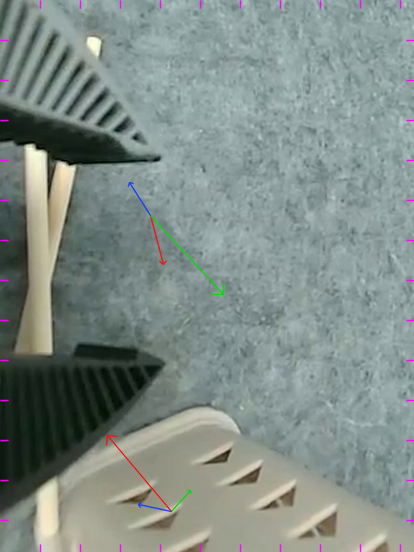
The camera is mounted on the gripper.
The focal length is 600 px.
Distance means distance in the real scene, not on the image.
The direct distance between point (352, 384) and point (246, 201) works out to 8 cm.
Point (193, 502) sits 15 cm from the camera.
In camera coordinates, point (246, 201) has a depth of 20 cm.
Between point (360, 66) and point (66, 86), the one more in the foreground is point (66, 86).
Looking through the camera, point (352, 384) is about 22 cm away.
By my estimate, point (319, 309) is 21 cm from the camera.
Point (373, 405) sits 23 cm from the camera.
